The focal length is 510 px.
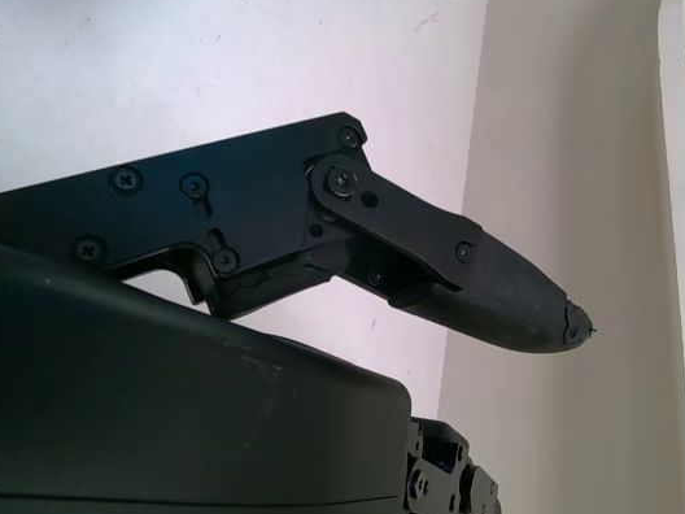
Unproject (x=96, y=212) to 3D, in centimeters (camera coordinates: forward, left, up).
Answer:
(7.3, 3.4, 0.6)

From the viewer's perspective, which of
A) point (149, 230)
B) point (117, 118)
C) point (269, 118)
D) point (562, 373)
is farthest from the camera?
point (562, 373)

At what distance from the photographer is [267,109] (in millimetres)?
290

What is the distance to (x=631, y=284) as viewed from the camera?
1.626ft

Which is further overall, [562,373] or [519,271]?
[562,373]

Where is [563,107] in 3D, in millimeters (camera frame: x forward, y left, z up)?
(606, -272, 184)

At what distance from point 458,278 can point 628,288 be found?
0.486m

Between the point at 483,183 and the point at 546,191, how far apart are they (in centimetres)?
7.4

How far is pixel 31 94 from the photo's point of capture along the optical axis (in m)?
0.182

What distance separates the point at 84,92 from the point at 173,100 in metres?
0.042

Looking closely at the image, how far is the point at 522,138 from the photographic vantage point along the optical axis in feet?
1.994

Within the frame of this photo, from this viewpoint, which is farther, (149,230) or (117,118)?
(117,118)

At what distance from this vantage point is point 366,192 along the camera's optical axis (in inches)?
3.47

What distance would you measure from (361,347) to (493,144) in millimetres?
358

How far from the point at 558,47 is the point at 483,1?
0.123 meters

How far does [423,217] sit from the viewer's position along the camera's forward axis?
0.298 ft

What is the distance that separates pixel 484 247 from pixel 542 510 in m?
0.451

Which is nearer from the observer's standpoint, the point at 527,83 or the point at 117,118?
the point at 117,118

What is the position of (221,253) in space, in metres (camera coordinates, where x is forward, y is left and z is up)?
(0.078, 0.018, 0.000)

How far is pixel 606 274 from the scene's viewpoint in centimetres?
50.9

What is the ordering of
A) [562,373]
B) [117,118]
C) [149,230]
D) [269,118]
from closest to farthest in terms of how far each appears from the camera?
[149,230]
[117,118]
[269,118]
[562,373]

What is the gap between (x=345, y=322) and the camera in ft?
1.179

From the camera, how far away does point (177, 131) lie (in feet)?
0.772
